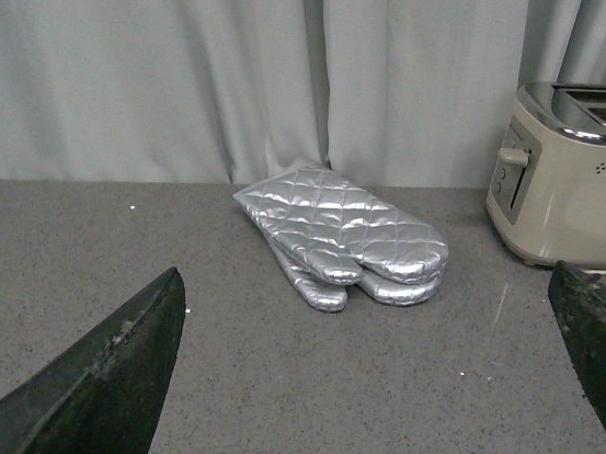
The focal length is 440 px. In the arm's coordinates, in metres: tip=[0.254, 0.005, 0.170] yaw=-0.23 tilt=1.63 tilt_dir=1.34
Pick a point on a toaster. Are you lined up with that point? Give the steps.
Toaster: at (580, 193)
Spot straight below the gripper: below the picture
Offset right in the picture ≈ 0.269 m
Offset up in the picture ≈ 0.328 m
Picture right, in the arm's axes = (cos(yaw), sin(yaw)) = (cos(-0.23), sin(-0.23)) = (0.974, -0.228)
Picture up, in the arm's axes = (-sin(yaw), cos(yaw)) = (0.228, 0.974)
Move = offset right × picture right + offset up × picture up = 0.269 × (0.974, -0.228) + 0.328 × (0.228, 0.974) = (0.337, 0.258) m
New position = tip + move = (0.254, 0.005) + (0.337, 0.258) = (0.591, 0.263) m
Distance to move = √(0.337² + 0.258²) = 0.424 m
Lined up (within 0.02 m)? 0.424 ≥ 0.02, so no
